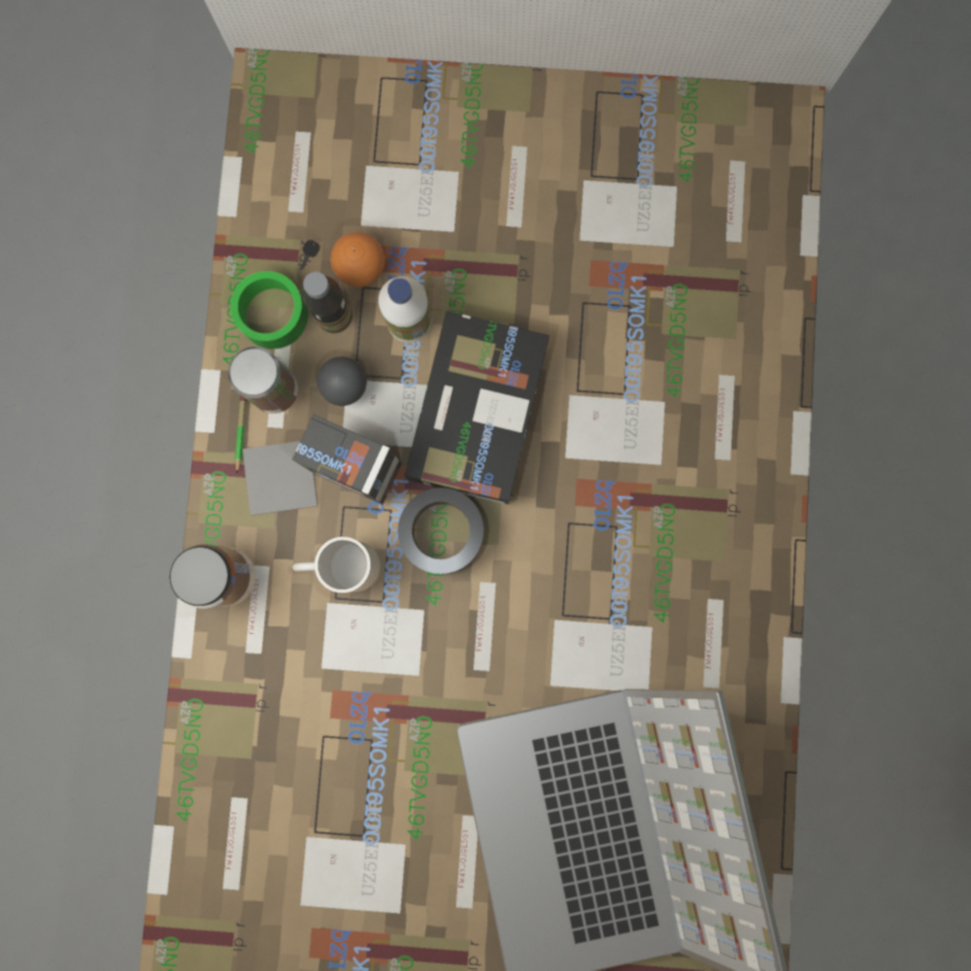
**Question:** What's the depth of the bottle at (405, 309) in this frame?
Options: 16.9 ft | 8.3 ft | 2.0 ft | 4.1 ft
**Answer:** 4.1 ft

**Question:** depth of the can at (262, 380)
Options: 1.7 ft | 1.1 ft | 4.1 ft | 2.7 ft
**Answer:** 4.1 ft

**Question:** Distance of the surface at (267, 397) from the lens?
Options: 1.9 ft | 4.1 ft
**Answer:** 4.1 ft

